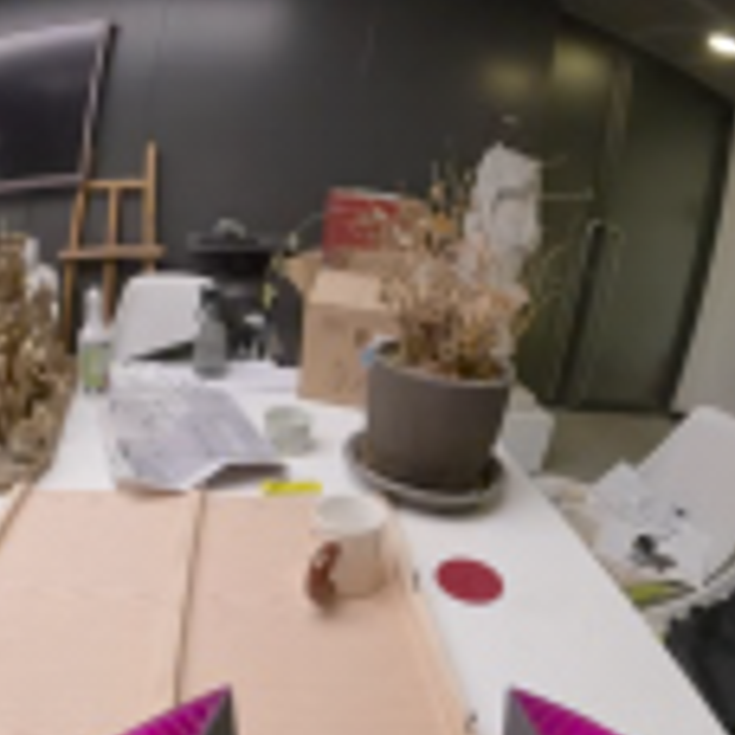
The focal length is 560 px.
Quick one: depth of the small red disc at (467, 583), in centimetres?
Maybe 67.2cm.
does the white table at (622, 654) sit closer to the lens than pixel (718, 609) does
yep
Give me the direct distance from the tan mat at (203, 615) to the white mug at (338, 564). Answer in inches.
It's about 6.4in.
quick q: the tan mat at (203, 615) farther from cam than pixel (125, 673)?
yep
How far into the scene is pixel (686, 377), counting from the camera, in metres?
The depth is 3.961m.
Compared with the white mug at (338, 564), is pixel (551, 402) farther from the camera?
yep
